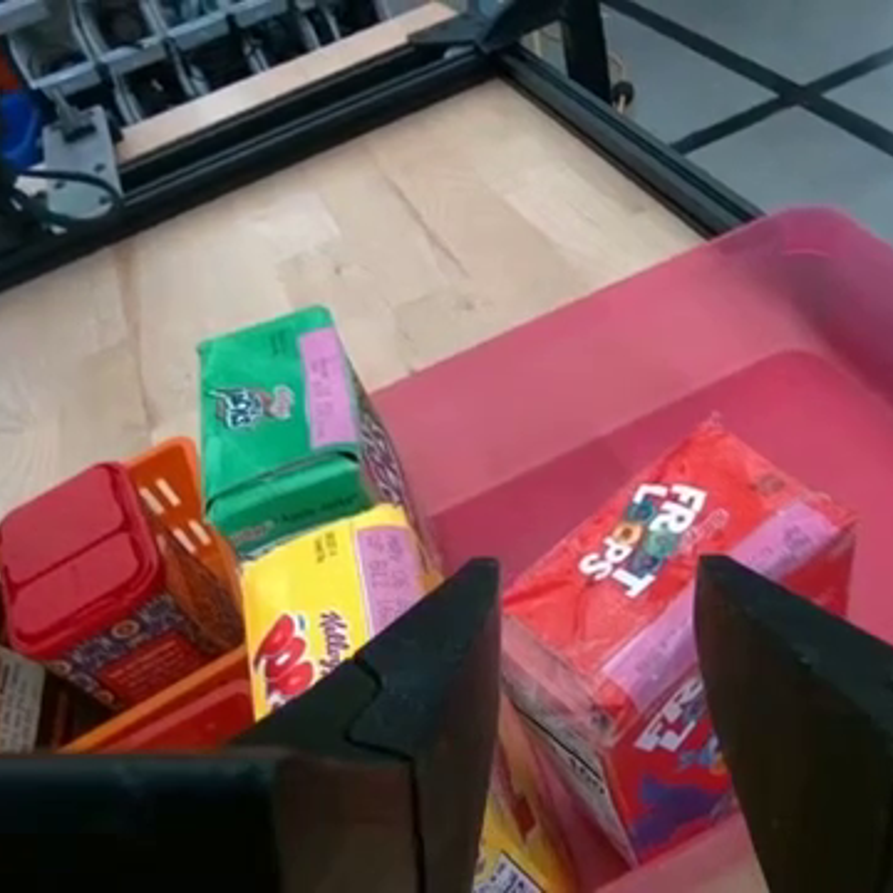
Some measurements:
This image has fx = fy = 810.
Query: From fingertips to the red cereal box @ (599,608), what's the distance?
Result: About 1.8 inches.
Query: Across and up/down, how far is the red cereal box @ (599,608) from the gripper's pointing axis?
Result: Right 0.2 inches; down 1.0 inches.
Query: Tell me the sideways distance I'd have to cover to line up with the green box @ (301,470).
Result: Left 2.5 inches.
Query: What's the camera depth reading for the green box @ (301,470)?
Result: About 7.8 inches.
